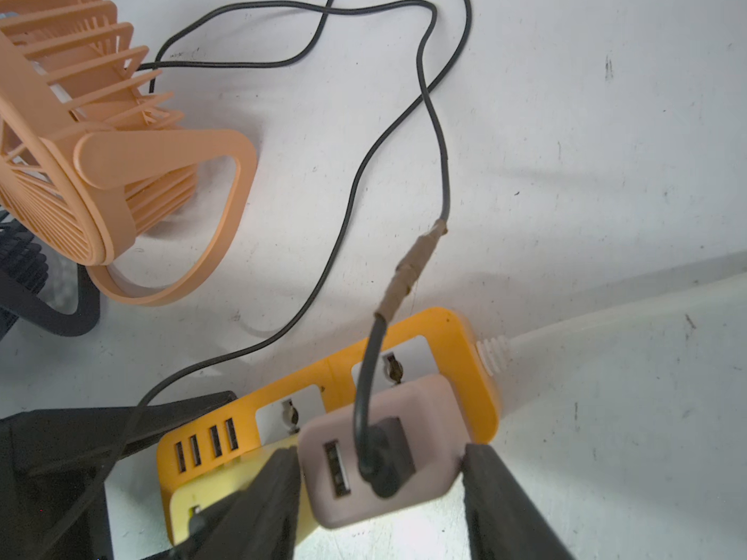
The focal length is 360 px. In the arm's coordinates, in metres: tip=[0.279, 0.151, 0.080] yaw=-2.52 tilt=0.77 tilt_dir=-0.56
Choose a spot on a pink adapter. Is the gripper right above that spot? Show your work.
Pink adapter: pixel (427, 467)
Where the gripper would land: (370, 459)
Error right in the picture ≈ 0.016 m
Error up in the picture ≈ 0.002 m
Picture right, in the arm's axes = (cos(yaw), sin(yaw)) = (cos(-2.52), sin(-2.52)) = (-0.813, -0.582)
Picture up, in the arm's axes = (-sin(yaw), cos(yaw)) = (0.582, -0.813)
Move = error right × picture right + error up × picture up = 0.016 × (-0.813, -0.582) + 0.002 × (0.582, -0.813) = (-0.012, -0.011) m
New position = tip + move = (0.279, 0.151) + (-0.012, -0.011) = (0.267, 0.140) m
Length of the move = √((-0.012)² + (-0.011)²) = 0.016 m
Lined up (within 0.02 m)? 0.016 < 0.02, so yes
